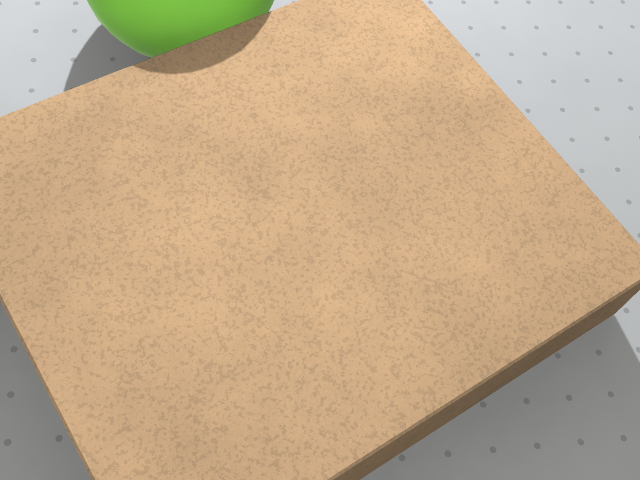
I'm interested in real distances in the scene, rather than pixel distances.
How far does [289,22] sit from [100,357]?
5.55 inches

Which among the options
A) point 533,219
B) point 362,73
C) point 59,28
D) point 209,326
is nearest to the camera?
point 209,326

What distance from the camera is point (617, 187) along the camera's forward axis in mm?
325

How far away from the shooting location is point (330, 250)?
25.4 cm

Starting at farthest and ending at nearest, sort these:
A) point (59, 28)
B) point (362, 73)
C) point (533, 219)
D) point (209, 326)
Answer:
point (59, 28) > point (362, 73) > point (533, 219) > point (209, 326)

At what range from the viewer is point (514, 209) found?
27.0cm

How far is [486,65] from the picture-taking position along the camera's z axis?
349 mm

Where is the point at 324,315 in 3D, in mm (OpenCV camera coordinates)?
(1, 22, 243)

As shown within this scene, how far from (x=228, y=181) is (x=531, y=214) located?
0.100m

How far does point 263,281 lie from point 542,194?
0.099 metres

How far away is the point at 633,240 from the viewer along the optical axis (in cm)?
26.9

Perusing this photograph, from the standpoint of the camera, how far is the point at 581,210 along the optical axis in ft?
0.893

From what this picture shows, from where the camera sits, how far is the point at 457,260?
258 mm

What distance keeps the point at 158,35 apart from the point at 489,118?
0.396 ft

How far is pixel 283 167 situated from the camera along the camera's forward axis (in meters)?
0.268

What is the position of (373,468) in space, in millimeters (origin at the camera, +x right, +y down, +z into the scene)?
(17, 71, 254)

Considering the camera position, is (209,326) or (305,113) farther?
(305,113)

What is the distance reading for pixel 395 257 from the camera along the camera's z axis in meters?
0.256

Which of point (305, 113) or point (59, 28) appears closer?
point (305, 113)

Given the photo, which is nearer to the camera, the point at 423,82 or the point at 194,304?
the point at 194,304

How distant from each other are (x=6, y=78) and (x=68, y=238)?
0.105 metres

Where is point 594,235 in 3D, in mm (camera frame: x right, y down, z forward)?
(90, -1, 268)

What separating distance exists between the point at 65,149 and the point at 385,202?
104mm
